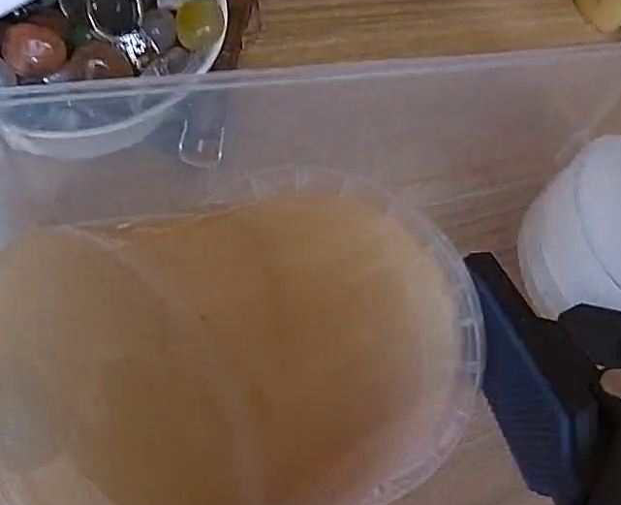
Operator: Give me the range from the camera to pixel (600, 115).
A) 10 inches B) 5 inches C) 19 inches D) 3 inches
Robot: A) 10 inches
Operator: Camera distance of pixel (156, 369)?
A) 3 inches B) 2 inches C) 4 inches
Robot: A) 3 inches
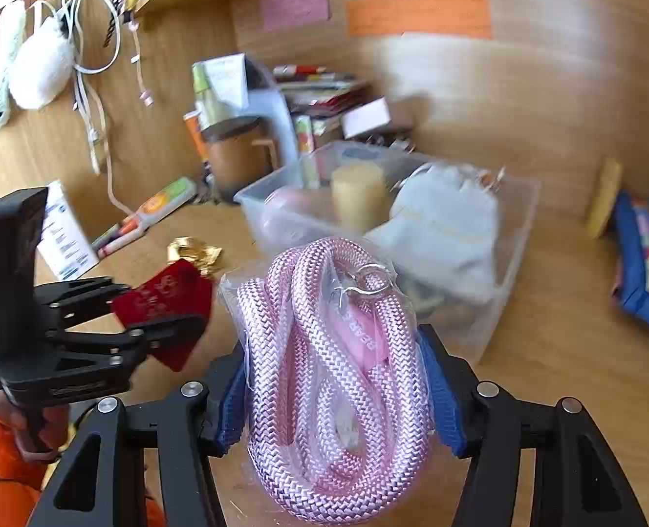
Operator: Give me the range from the camera to pixel (473, 34).
A) 10 inches B) 5 inches C) 2 inches
Robot: A) 10 inches
Operator: Camera distance of pixel (463, 56)?
A) 7 inches B) 11 inches
Robot: B) 11 inches
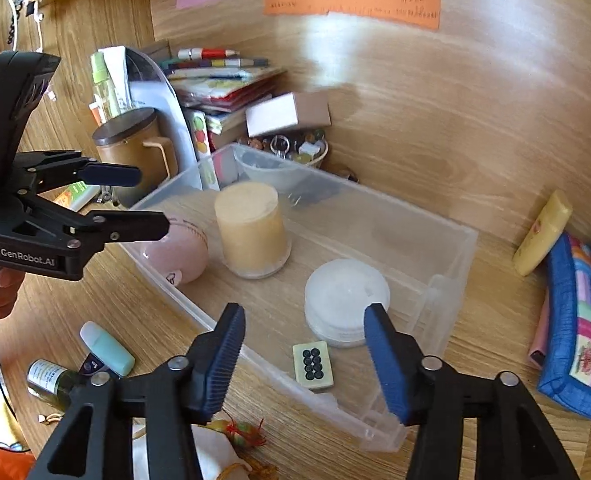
Operator: Give me the range from the camera to pixel (321, 167).
A) 4 inches B) 7 inches C) 10 inches D) 14 inches
Robot: D) 14 inches
Operator: Camera distance of pixel (374, 67)?
A) 10 inches B) 18 inches C) 35 inches D) 5 inches
Robot: A) 10 inches
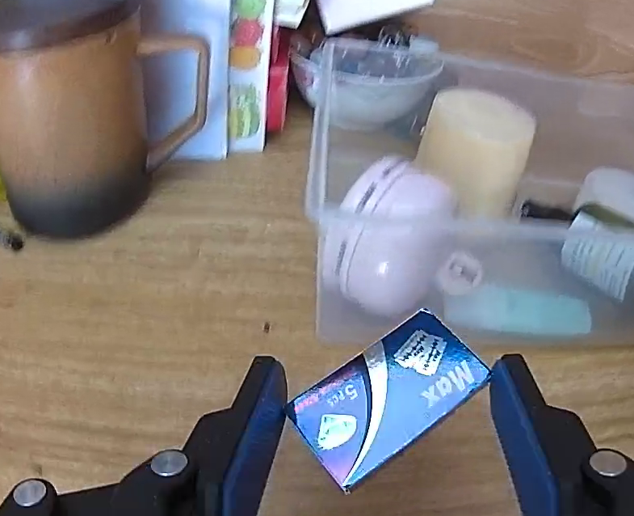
Operator: Give me the range from the camera to pixel (476, 297).
A) 14 inches B) 57 inches C) 29 inches D) 7 inches
Robot: D) 7 inches
Operator: Camera distance of pixel (527, 395)?
A) 4 inches B) 2 inches C) 7 inches
Robot: A) 4 inches
